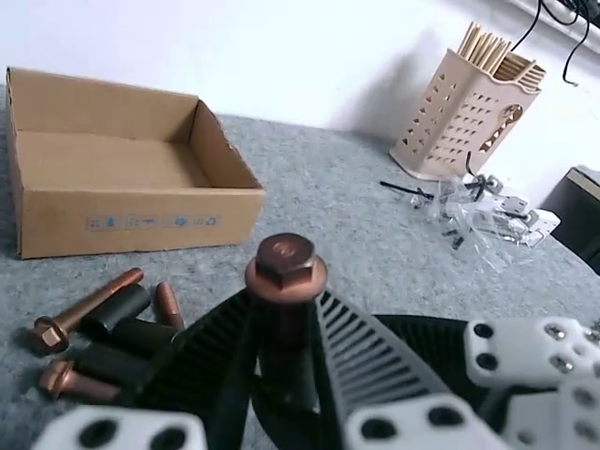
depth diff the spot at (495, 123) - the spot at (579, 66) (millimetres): -193
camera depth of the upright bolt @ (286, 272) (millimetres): 107
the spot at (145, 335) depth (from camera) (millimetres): 220
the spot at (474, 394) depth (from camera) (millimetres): 118
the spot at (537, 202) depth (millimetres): 1079
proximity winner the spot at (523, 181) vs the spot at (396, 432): spot at (396, 432)
